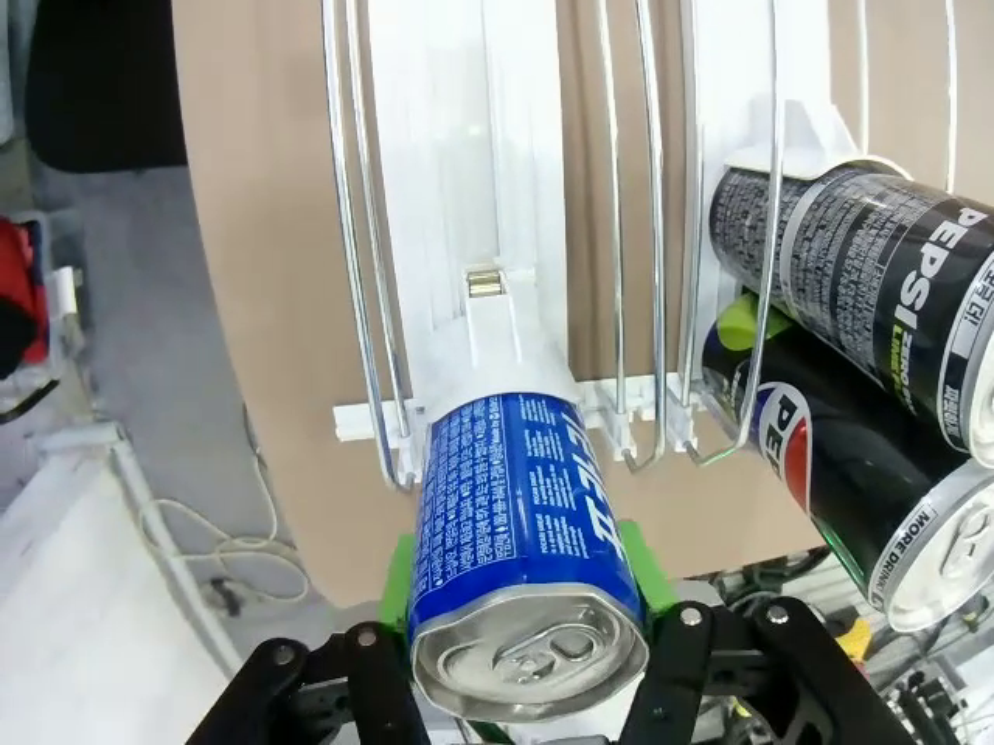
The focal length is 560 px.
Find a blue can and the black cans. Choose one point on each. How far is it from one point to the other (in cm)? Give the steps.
Blue can: at (519, 495), depth ≈ 11.9 cm
Black cans: at (864, 311), depth ≈ 11.4 cm
Difference across the image ≈ 9.2 cm
Depth difference = 11.9 - 11.4 = 0.5 cm
Total distance = sqrt(difference across the image^2 + depth difference^2) = sqrt(9.2^2 + 0.5^2) = 9.2 cm
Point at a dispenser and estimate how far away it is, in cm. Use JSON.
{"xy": [466, 232], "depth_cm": 20.4}
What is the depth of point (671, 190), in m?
0.204
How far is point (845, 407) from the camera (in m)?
0.141
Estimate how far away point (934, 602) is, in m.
0.115
